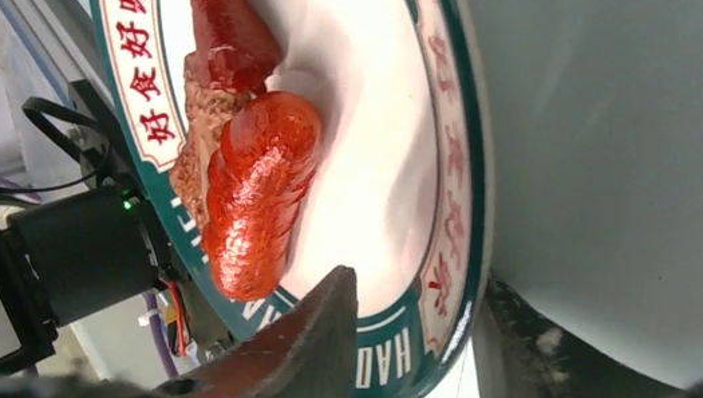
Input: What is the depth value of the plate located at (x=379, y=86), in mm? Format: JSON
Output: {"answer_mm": 142}
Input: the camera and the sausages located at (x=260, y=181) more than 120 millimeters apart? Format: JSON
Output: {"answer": true}
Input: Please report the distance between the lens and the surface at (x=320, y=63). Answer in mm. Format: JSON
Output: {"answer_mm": 159}
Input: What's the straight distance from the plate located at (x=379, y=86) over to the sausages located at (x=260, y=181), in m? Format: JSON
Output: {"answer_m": 0.044}
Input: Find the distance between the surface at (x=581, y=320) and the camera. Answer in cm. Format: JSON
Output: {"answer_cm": 12.3}
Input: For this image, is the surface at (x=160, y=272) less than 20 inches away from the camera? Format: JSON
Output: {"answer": true}
